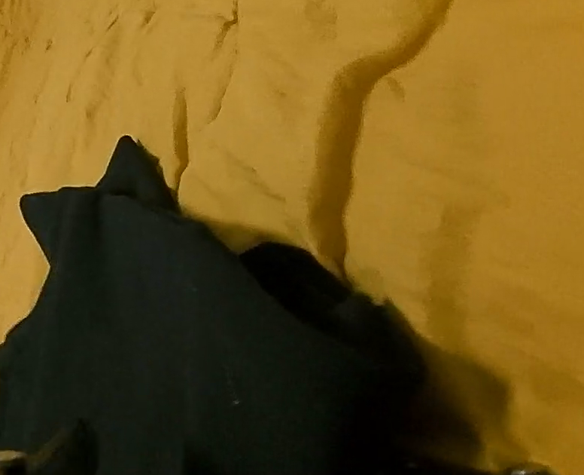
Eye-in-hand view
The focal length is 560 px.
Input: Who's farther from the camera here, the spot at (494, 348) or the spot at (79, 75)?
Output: Of the spot at (494, 348) and the spot at (79, 75), the one sitting further away is the spot at (79, 75).
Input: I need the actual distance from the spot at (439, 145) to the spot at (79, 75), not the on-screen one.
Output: The distance from the spot at (439, 145) to the spot at (79, 75) is 18.5in.
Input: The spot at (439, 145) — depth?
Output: The depth of the spot at (439, 145) is 5.7in.
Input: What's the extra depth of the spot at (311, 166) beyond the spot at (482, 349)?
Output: From the viewpoint, the spot at (311, 166) is farther than the spot at (482, 349) by approximately 2.3in.
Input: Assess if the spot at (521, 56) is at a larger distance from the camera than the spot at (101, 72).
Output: No
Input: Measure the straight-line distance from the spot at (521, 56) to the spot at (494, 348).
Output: The estimated distance from the spot at (494, 348) to the spot at (521, 56) is 2.7in.
